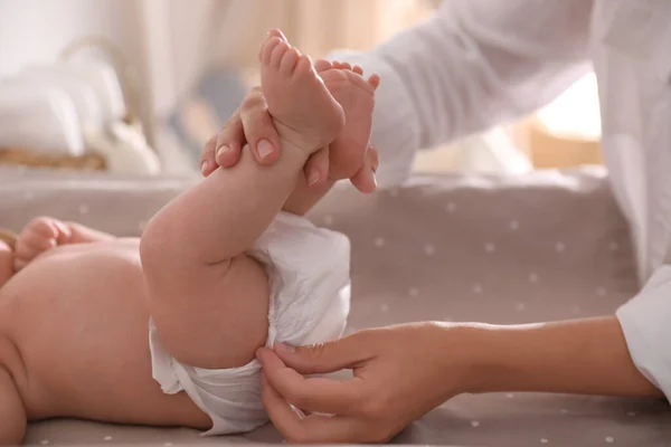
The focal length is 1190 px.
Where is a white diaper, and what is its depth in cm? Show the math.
Location: (290, 321)
Opposite edges: (200, 408), (339, 234)
Size in pixels = √((339 − 200)² + (408 − 234)²) = 223 px
Real size ≈ 18.0 cm
Depth = focal length × real size / size in pixels = 1190 × 18.0 / 223 = 96.1 cm
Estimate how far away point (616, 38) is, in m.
1.160
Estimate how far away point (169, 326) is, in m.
0.913
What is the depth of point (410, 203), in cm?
130.4
